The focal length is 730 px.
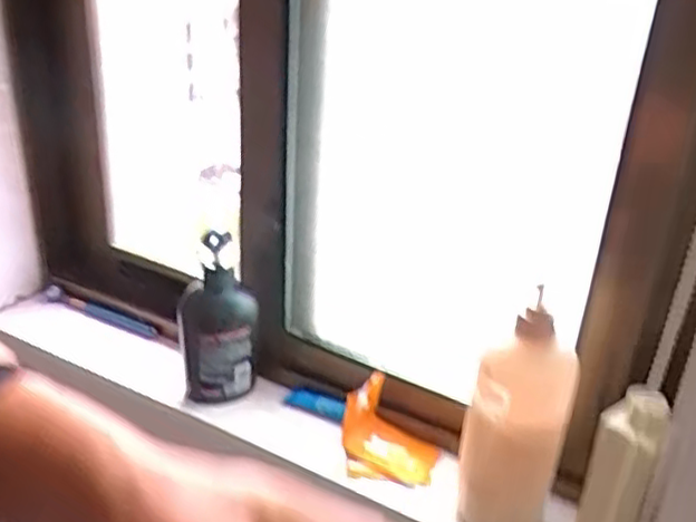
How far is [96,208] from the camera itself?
3.350 ft

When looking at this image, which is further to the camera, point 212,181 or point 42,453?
point 212,181

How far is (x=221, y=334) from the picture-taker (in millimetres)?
769

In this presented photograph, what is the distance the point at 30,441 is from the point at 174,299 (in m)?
0.659

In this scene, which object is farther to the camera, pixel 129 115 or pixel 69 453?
pixel 129 115

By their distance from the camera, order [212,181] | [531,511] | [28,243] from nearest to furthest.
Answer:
[531,511] → [212,181] → [28,243]

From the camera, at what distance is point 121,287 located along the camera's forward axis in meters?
1.033

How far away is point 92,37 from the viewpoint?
939 millimetres

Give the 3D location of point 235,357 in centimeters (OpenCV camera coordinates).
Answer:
(-12.2, 10.5, 80.2)

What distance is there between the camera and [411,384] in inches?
30.36

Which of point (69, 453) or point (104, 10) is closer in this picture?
point (69, 453)

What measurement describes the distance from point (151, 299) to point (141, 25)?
0.365 meters

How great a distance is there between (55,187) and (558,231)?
0.776 meters

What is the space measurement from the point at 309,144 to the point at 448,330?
227 millimetres

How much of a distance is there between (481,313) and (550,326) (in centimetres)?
7.0

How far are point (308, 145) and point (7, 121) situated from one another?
0.433 meters

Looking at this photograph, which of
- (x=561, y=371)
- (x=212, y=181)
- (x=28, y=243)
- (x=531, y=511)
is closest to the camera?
(x=561, y=371)

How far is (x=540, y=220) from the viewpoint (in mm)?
491

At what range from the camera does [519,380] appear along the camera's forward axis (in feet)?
1.978

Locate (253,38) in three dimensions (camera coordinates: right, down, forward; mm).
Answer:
(-92, -216, 714)

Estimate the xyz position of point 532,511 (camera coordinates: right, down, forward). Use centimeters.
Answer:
(17.0, 23.0, 67.5)

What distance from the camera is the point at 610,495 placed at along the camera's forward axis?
0.627 metres

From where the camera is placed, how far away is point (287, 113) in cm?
73.4
